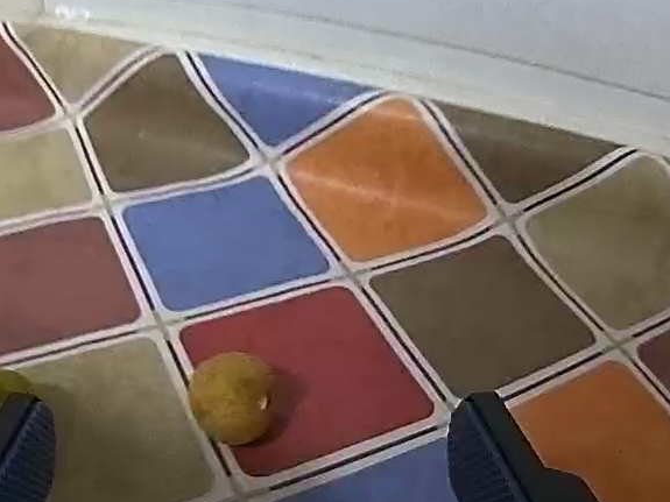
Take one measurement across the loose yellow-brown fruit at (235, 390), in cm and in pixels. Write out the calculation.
Physical span ≈ 3.0 cm
Endpoints: (223, 352), (254, 445)
Apparent span = √((254 - 223)² + (445 - 352)²) = 98 px
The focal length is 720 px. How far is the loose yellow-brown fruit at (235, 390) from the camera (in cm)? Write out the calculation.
Depth = focal length · physical span / apparent span = 720 · 3.0 / 98 = 22.0 cm
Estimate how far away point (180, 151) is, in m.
0.333
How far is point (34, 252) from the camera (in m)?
0.283
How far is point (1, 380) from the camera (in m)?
0.205
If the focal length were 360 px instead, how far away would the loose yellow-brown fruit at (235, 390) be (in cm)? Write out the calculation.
Depth = focal length · physical span / apparent span = 360 · 3.0 / 98 = 11.0 cm
